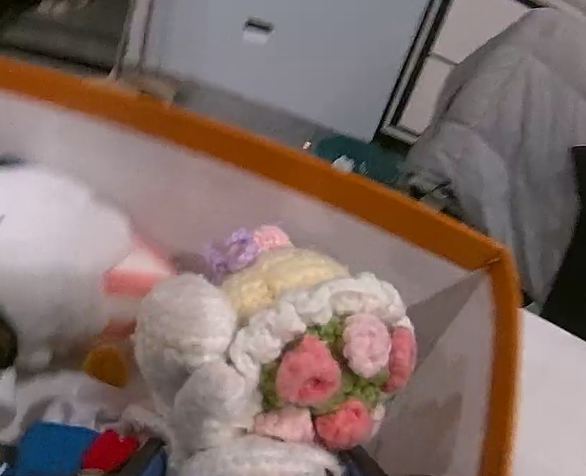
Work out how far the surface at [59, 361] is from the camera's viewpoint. ~18.3 cm
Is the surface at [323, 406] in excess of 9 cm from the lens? yes
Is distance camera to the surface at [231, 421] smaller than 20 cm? yes
